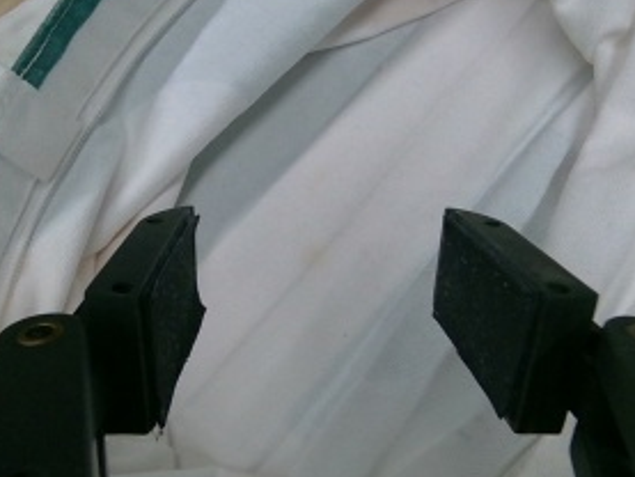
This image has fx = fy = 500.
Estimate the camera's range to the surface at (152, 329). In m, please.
The surface at (152, 329) sits about 0.078 m away.
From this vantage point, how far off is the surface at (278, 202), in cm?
20.6 cm from the camera.
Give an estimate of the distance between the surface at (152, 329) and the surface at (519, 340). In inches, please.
~2.3 in
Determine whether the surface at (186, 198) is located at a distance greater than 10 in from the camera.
no
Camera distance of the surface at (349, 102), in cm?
Depth: 21.5 cm.
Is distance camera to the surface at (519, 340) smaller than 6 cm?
no
